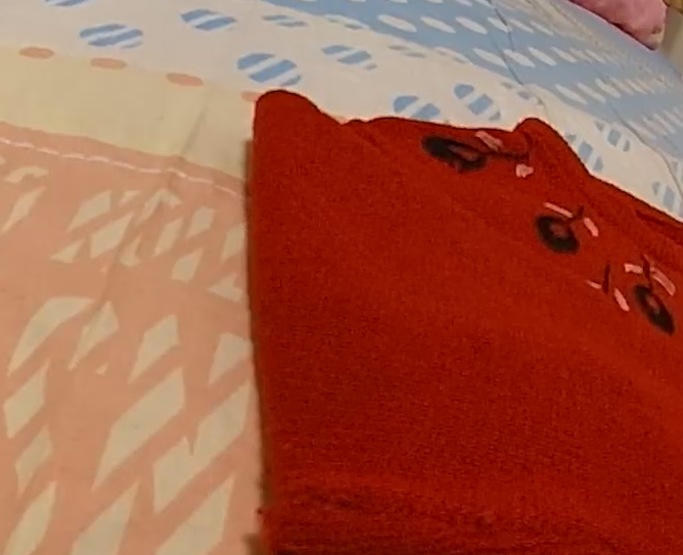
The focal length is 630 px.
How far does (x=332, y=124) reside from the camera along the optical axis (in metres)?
0.22

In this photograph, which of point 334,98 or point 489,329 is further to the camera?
point 334,98

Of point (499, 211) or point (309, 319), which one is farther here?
point (499, 211)

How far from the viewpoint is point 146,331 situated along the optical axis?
134 mm

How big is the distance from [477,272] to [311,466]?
0.288ft

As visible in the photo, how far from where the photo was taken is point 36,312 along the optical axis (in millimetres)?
129

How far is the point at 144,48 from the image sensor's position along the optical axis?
247 millimetres

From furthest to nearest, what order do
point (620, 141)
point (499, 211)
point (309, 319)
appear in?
point (620, 141)
point (499, 211)
point (309, 319)

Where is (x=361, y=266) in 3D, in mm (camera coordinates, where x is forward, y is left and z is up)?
(158, -5, 3)

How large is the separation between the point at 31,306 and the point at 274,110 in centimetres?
11.7

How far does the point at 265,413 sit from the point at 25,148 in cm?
11.6

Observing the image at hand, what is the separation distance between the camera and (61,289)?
0.14m

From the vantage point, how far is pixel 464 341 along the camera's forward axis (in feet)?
0.45

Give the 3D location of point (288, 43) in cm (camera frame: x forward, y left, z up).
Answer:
(30.0, 2.2, 11.8)

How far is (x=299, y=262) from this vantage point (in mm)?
155

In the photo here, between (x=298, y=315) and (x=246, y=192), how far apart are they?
61mm

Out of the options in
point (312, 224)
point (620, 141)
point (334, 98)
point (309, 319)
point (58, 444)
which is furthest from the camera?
point (620, 141)

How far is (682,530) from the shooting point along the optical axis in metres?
0.11

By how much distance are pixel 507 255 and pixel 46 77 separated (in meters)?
0.17

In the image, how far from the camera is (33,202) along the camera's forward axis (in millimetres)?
155

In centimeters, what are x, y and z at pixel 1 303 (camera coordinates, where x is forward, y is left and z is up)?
(12.8, 7.6, -0.4)

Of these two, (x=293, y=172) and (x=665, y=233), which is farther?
(x=665, y=233)

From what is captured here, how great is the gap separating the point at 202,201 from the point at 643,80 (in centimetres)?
68.6
